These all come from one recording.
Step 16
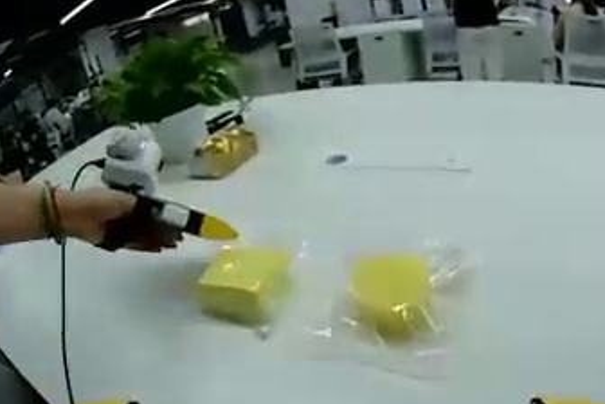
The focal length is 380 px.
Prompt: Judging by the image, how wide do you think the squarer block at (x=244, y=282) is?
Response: 10.6 centimetres.

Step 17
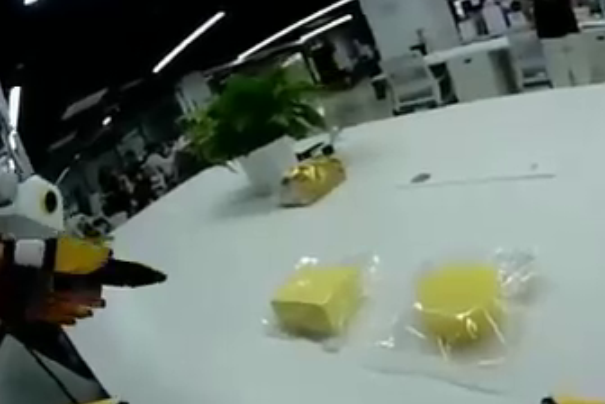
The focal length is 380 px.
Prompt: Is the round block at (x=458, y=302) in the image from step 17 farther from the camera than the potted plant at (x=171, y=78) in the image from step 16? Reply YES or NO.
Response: NO.

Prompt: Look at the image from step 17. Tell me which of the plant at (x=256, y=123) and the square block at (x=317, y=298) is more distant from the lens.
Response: The plant.

